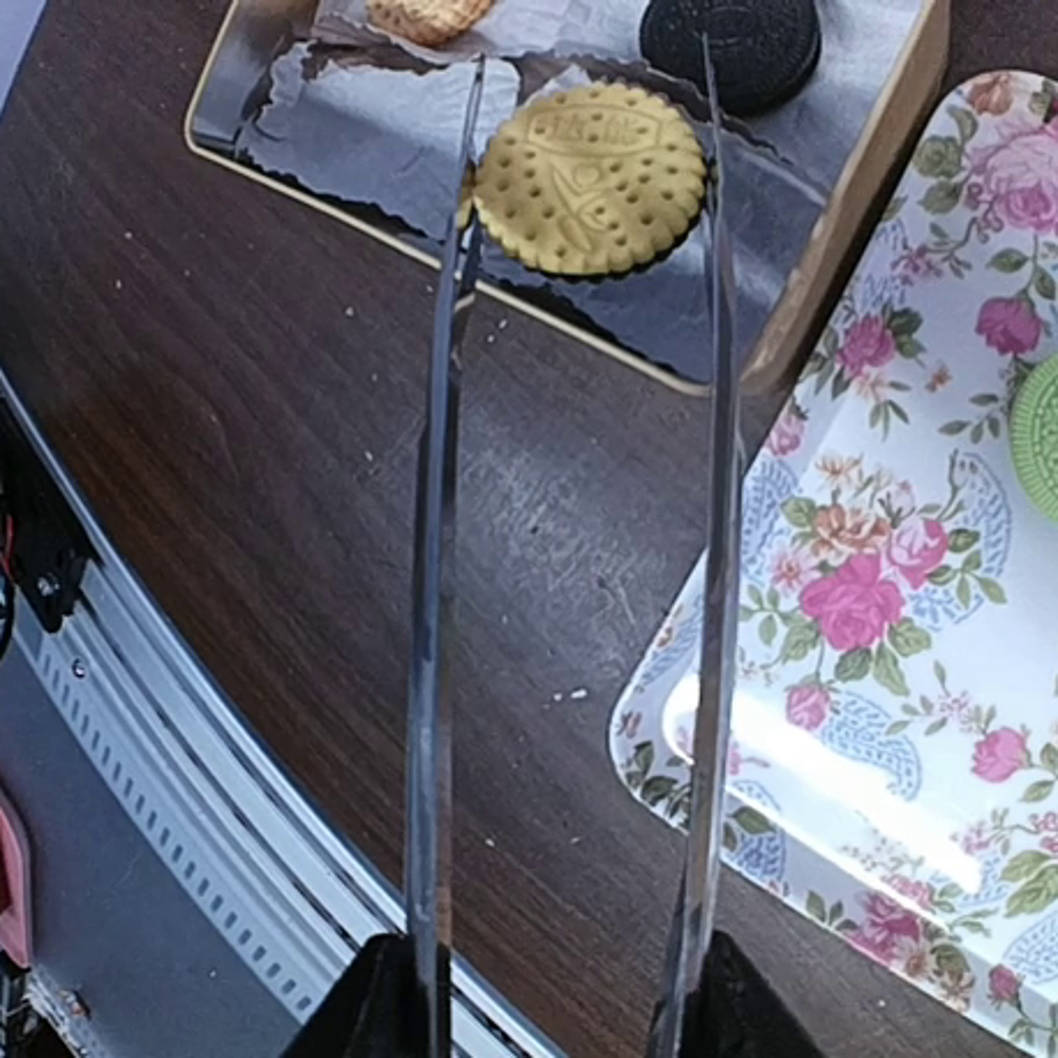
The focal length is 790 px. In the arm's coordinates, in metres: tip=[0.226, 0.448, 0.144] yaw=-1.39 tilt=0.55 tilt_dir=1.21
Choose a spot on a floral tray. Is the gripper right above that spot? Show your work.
Floral tray: at (996, 768)
Going straight down, the gripper lands at: (767, 693)
Offset right in the picture ≈ 0.064 m
Offset up in the picture ≈ -0.015 m
Picture right, in the arm's axes = (cos(yaw), sin(yaw)) = (cos(-1.39), sin(-1.39)) = (0.180, -0.984)
Picture up, in the arm's axes = (-sin(yaw), cos(yaw)) = (0.984, 0.180)
Move = offset right · picture right + offset up · picture up = 0.064 · (0.180, -0.984) + (-0.015) · (0.984, 0.180) = (-0.003, -0.066) m
Target = tip + move = (0.226, 0.448) + (-0.003, -0.066) = (0.223, 0.382) m
Distance to move = √((-0.003)² + (-0.066)²) = 0.066 m
Lined up (within 0.02 m)? 0.066 ≥ 0.02, so no
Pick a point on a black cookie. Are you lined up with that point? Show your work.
Black cookie: at (765, 40)
Going straight down, the gripper lands at: (767, 693)
Offset right in the picture ≈ 0.008 m
Offset up in the picture ≈ 0.166 m
Picture right, in the arm's axes = (cos(yaw), sin(yaw)) = (cos(-1.39), sin(-1.39)) = (0.180, -0.984)
Picture up, in the arm's axes = (-sin(yaw), cos(yaw)) = (0.984, 0.180)
Move = offset right · picture right + offset up · picture up = 0.008 · (0.180, -0.984) + 0.166 · (0.984, 0.180) = (0.165, 0.022) m
Target = tip + move = (0.226, 0.448) + (0.165, 0.022) = (0.391, 0.470) m
Distance to move = √(0.165² + 0.022²) = 0.166 m
Lined up (within 0.02 m)? 0.166 ≥ 0.02, so no
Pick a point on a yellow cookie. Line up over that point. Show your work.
Yellow cookie: at (590, 183)
Going straight down, the gripper lands at: (767, 693)
Offset right in the picture ≈ -0.024 m
Offset up in the picture ≈ 0.119 m
Picture right, in the arm's axes = (cos(yaw), sin(yaw)) = (cos(-1.39), sin(-1.39)) = (0.180, -0.984)
Picture up, in the arm's axes = (-sin(yaw), cos(yaw)) = (0.984, 0.180)
Move = offset right · picture right + offset up · picture up = -0.024 · (0.180, -0.984) + 0.119 · (0.984, 0.180) = (0.113, 0.045) m
Target = tip + move = (0.226, 0.448) + (0.113, 0.045) = (0.339, 0.493) m
Distance to move = √(0.113² + 0.045²) = 0.122 m
Lined up before the move (within 0.02 m)? 0.122 ≥ 0.02, so no
